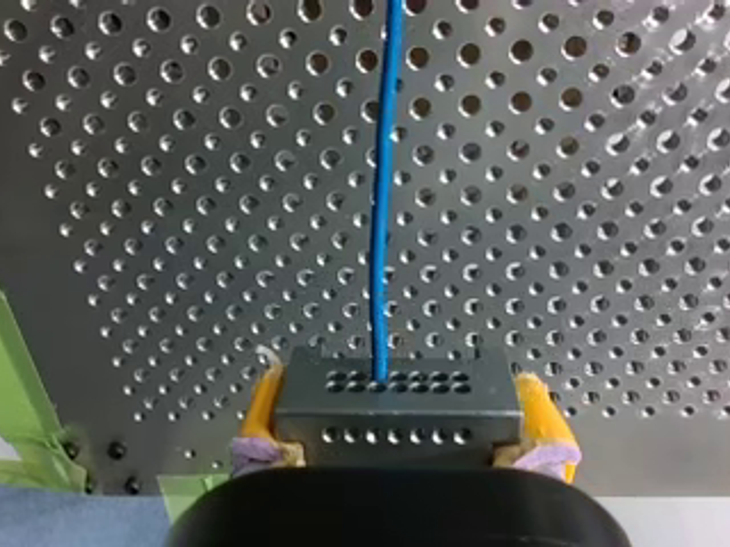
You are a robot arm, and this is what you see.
(1) Need to know the nearer one: pixel x=217, y=429 or the perforated table at x=644, y=229.
Solution: perforated table at x=644, y=229
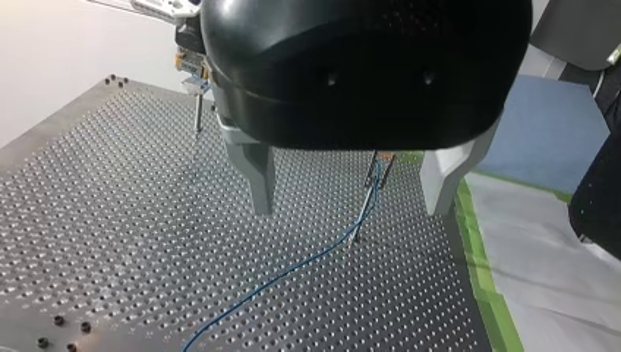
(2) Need to know the nearer one: pixel x=495, y=178 or the thin post at x=369, y=194.
Solution: thin post at x=369, y=194
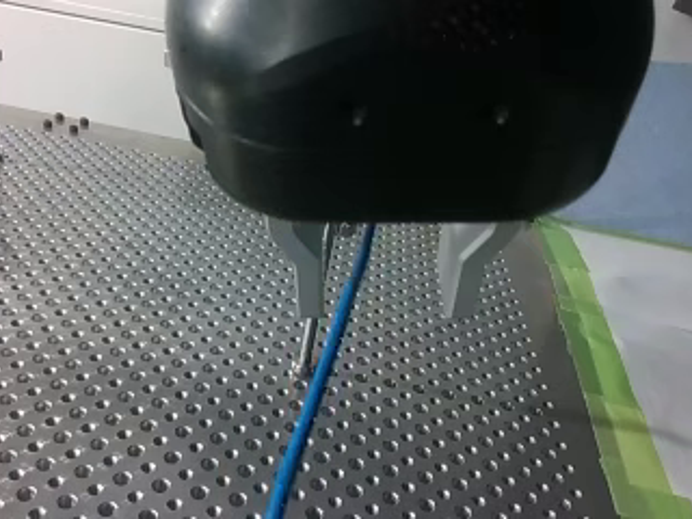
(3) Need to know the nearer one: pixel x=509, y=461 or pixel x=664, y=33.
Solution: pixel x=509, y=461
